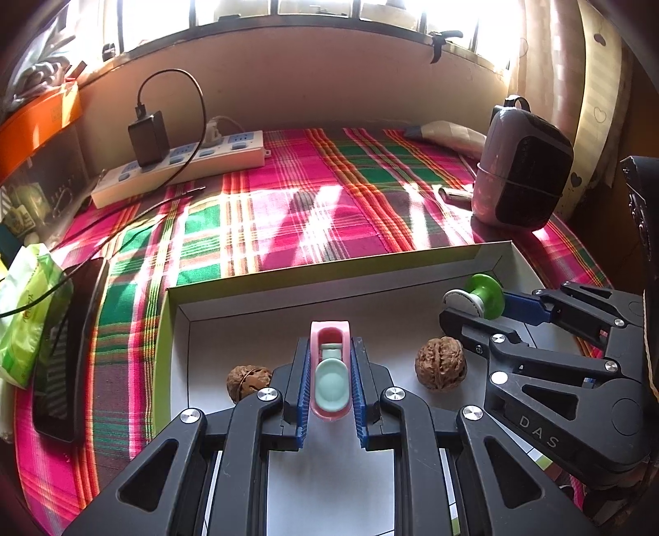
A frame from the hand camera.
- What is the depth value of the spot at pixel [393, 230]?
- Around 21.1 cm.
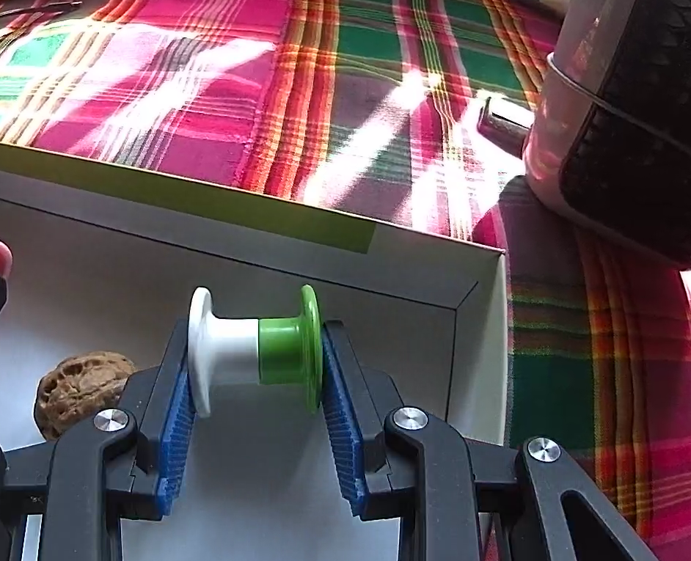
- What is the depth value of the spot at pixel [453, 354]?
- Around 14.0 cm.
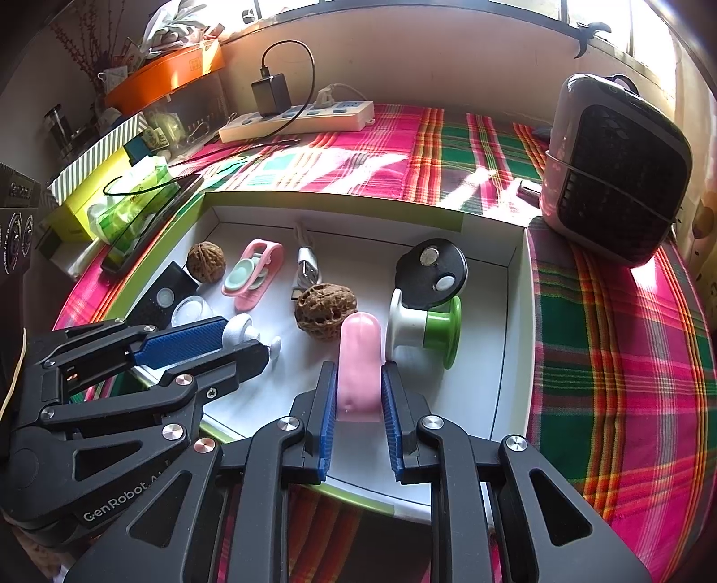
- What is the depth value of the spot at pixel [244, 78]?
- Around 40.6 cm.
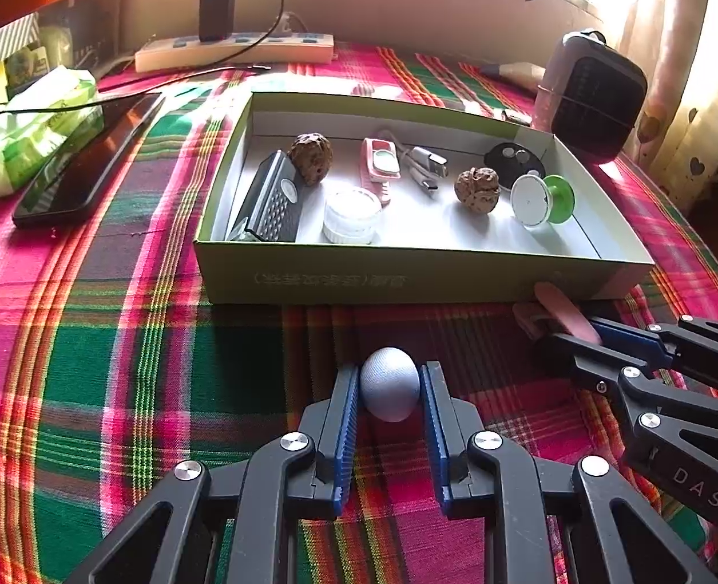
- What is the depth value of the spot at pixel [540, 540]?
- Around 4.5 cm.
